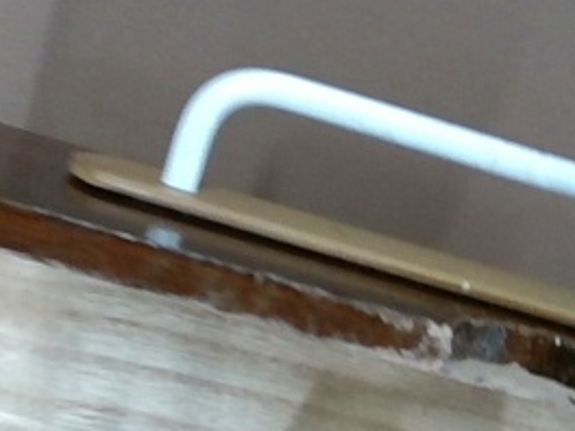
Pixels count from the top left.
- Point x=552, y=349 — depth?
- Around 17.3 cm.
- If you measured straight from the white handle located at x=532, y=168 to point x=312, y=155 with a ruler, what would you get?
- Roughly 15.4 cm.
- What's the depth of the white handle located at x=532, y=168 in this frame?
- The white handle located at x=532, y=168 sits about 18.6 cm away.
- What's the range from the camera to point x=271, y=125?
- Approximately 32.9 cm.
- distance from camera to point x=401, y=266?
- It's roughly 18.1 cm from the lens.
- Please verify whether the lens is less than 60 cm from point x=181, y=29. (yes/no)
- yes
